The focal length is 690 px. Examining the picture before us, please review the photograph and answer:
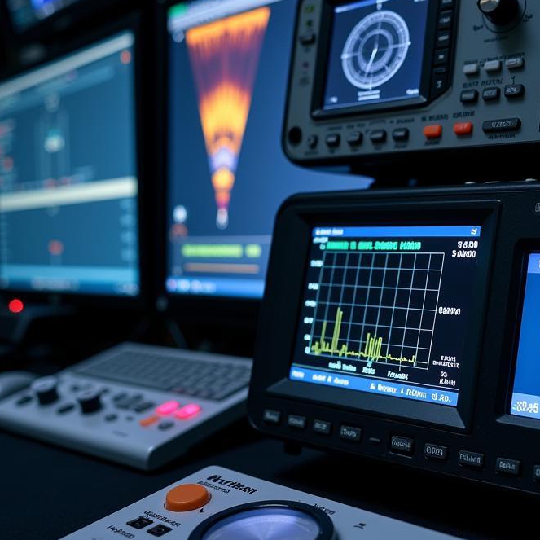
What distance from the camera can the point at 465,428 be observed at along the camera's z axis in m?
0.47

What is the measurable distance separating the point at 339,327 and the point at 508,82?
235 mm

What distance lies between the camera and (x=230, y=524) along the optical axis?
439 millimetres

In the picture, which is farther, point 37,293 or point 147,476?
point 37,293

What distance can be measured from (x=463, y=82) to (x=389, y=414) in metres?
0.27

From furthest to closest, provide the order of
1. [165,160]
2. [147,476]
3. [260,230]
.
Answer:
[165,160] > [260,230] > [147,476]

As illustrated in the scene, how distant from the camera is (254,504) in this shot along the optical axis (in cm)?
46

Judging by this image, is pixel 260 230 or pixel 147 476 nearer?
pixel 147 476

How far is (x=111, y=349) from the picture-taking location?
3.57 ft

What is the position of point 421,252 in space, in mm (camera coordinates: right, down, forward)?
(120, -13, 545)

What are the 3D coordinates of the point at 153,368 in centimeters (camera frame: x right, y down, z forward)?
(-15, 13, 93)

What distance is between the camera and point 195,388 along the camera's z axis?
0.81m

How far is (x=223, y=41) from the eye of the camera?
101 cm

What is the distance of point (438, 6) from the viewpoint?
22.7 inches

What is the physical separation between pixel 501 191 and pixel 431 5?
0.19 metres

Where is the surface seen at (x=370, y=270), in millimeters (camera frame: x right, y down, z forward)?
(83, 1, 573)

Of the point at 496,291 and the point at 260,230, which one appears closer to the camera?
the point at 496,291

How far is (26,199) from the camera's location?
1484 mm

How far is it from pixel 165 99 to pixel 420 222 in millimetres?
677

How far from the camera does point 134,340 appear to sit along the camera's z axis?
1.28 metres

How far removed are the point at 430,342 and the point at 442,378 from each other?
30 millimetres

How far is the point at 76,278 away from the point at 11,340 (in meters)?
0.16

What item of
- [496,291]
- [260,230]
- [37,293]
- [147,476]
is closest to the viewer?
[496,291]
